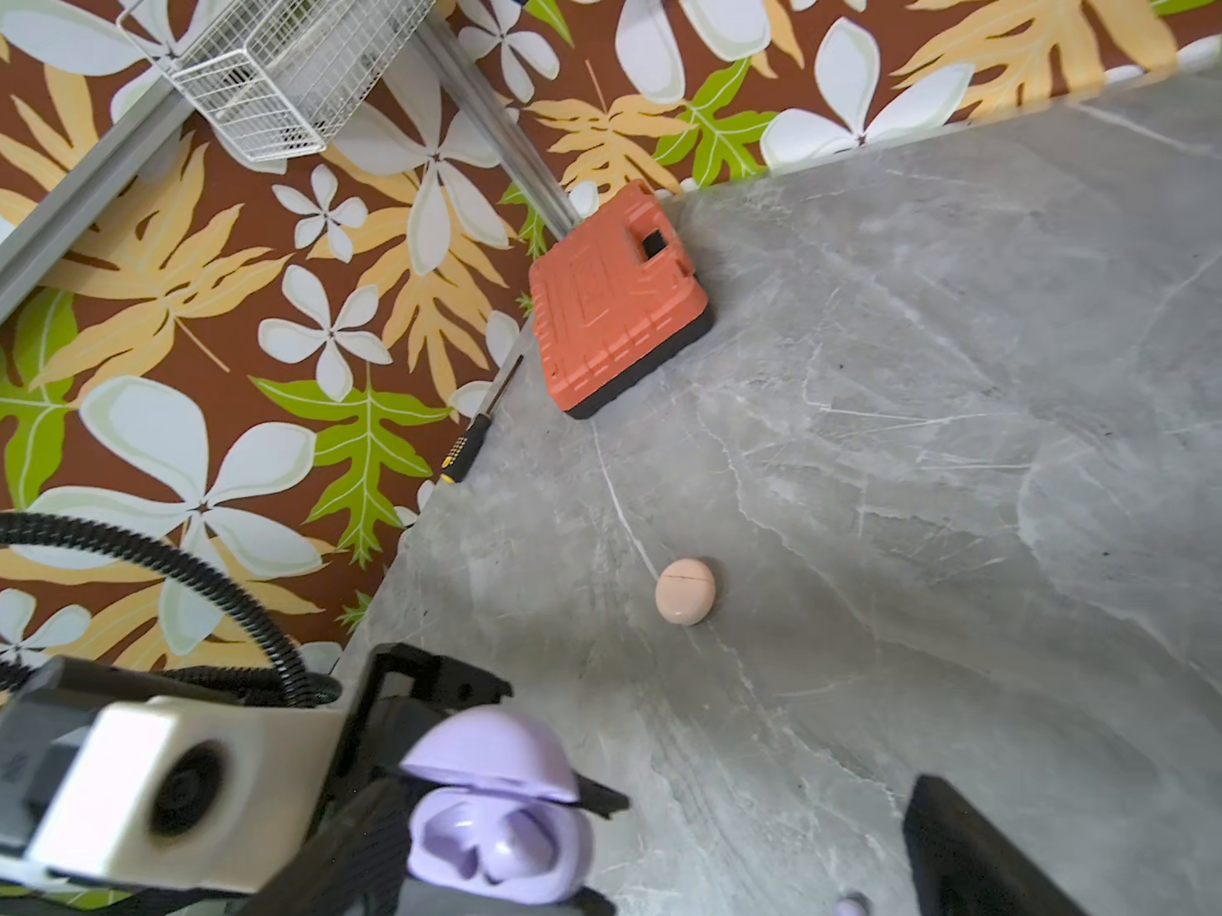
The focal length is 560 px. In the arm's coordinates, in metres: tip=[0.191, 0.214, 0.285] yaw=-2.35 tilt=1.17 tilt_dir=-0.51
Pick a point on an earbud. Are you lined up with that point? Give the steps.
Earbud: at (850, 912)
Where the gripper would land, going straight down: (940, 892)
Offset right in the picture ≈ -0.043 m
Offset up in the picture ≈ -0.008 m
Picture right, in the arm's axes = (cos(yaw), sin(yaw)) = (cos(-2.35), sin(-2.35)) = (-0.703, -0.711)
Picture up, in the arm's axes = (-sin(yaw), cos(yaw)) = (0.711, -0.703)
Move = offset right * picture right + offset up * picture up = -0.043 * (-0.703, -0.711) + (-0.008) * (0.711, -0.703) = (0.025, 0.036) m
New position = tip + move = (0.191, 0.214) + (0.025, 0.036) = (0.216, 0.250) m
Length of the move = sqrt(0.025^2 + 0.036^2) = 0.044 m
Lined up (within 0.02 m)? 0.044 >= 0.02, so no
